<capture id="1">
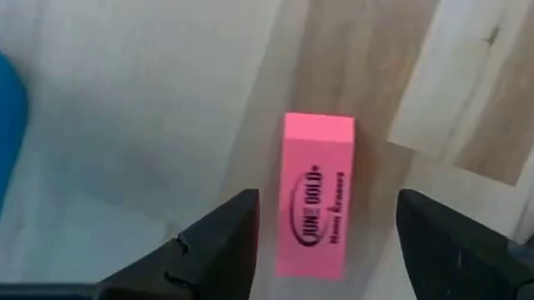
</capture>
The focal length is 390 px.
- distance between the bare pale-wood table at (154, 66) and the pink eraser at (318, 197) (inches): 2.5
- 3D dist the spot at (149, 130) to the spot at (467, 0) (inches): 4.1
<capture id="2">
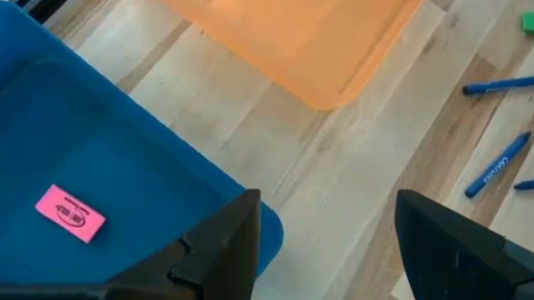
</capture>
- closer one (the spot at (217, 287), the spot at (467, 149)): spot at (217, 287)
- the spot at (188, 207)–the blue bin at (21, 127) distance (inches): 5.7
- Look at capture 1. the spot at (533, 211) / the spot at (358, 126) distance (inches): 2.5
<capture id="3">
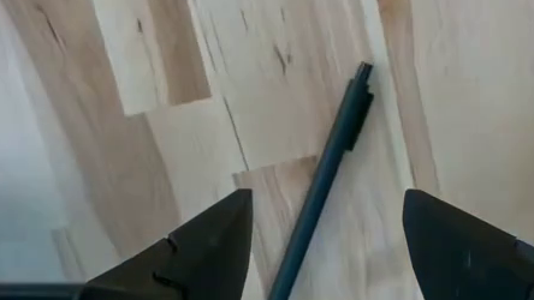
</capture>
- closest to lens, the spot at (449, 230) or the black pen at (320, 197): spot at (449, 230)
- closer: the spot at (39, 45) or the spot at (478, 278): spot at (478, 278)
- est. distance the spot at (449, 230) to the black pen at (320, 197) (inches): 4.5
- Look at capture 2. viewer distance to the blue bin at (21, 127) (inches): 12.6
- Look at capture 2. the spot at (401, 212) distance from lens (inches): 3.9
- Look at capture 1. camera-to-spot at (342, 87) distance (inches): 4.6
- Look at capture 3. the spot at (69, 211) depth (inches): 8.2
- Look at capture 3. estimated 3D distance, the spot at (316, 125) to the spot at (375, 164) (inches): 1.4
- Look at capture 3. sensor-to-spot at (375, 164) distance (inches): 7.6
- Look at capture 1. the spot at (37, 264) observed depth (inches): 5.3
